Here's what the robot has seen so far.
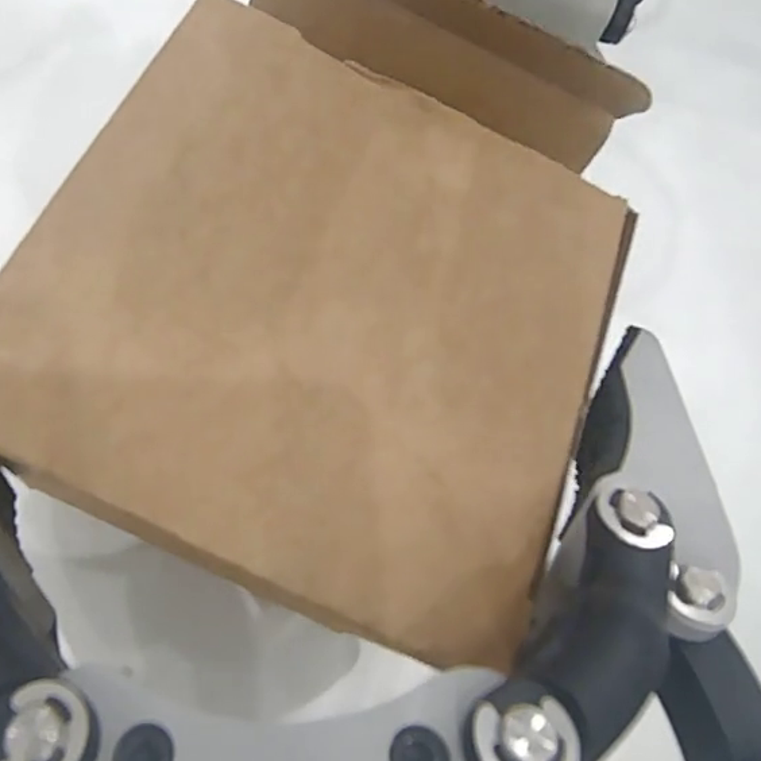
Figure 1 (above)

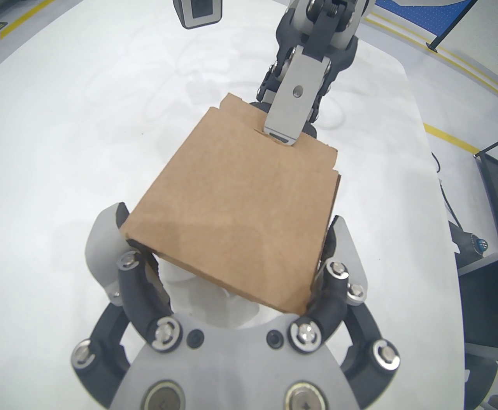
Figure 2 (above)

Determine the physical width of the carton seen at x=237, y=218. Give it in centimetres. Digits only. 9.7
